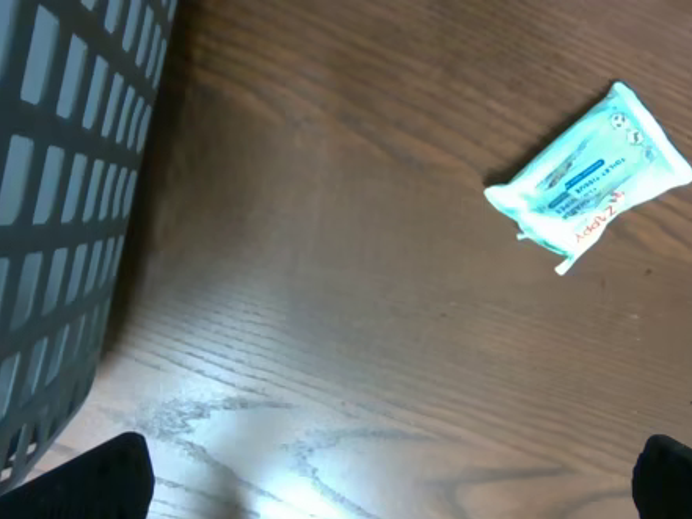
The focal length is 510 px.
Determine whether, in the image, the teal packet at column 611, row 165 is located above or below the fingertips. above
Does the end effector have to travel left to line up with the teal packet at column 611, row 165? no
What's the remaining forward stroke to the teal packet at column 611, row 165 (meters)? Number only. 0.271
